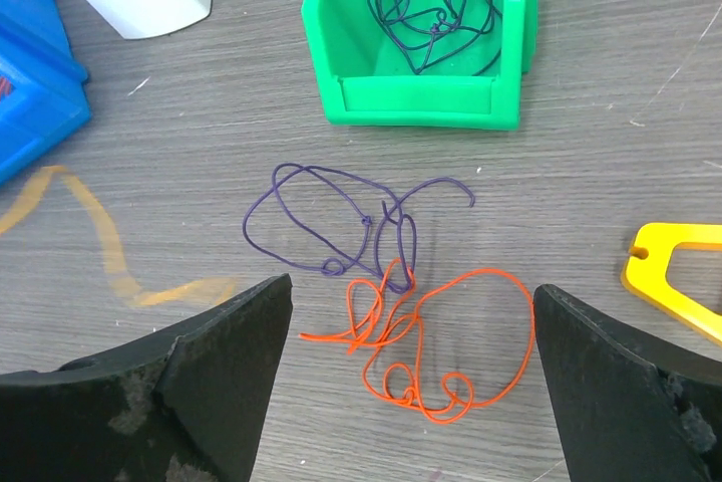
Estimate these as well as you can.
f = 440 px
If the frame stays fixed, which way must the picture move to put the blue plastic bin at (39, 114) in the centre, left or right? Right
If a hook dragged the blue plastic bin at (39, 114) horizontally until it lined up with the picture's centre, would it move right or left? Right
